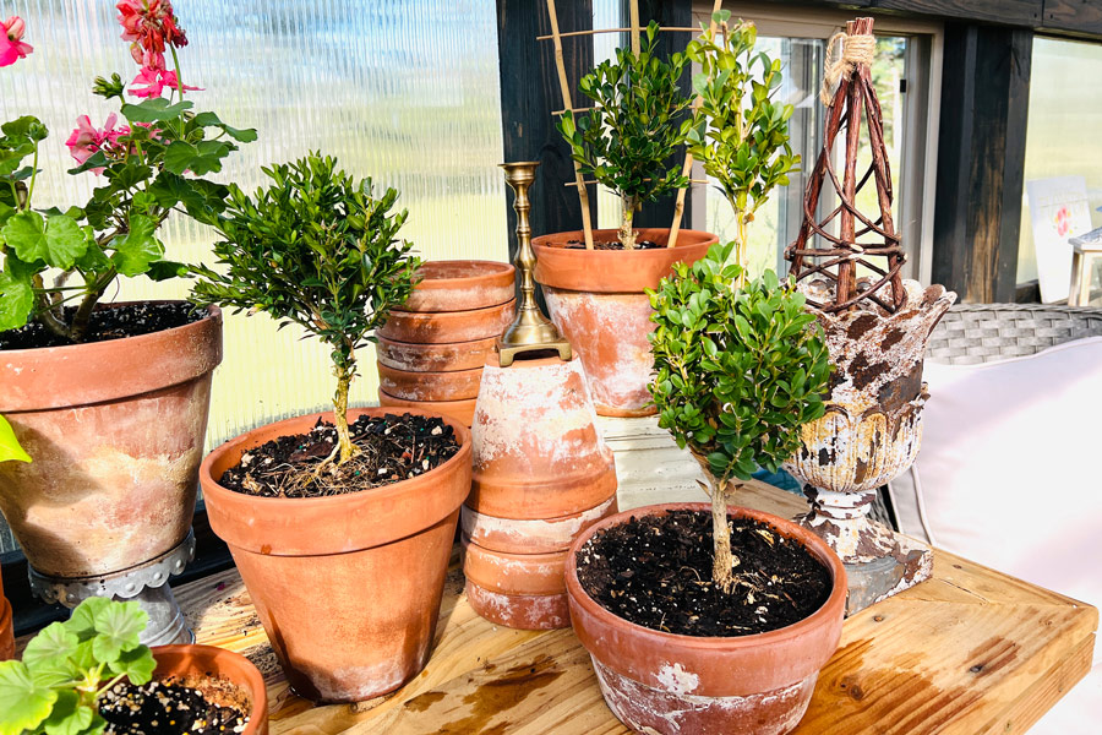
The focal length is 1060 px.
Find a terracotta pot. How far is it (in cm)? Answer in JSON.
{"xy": [344, 567], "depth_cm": 75.7}
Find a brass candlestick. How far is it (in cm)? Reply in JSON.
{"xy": [527, 310], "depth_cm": 89.9}
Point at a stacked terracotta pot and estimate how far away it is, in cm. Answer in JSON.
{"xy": [532, 490], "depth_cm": 87.3}
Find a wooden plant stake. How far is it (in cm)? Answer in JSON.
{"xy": [846, 214], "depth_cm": 86.6}
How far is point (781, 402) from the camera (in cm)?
71.4
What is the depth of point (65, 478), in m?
0.77
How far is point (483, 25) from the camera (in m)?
1.16
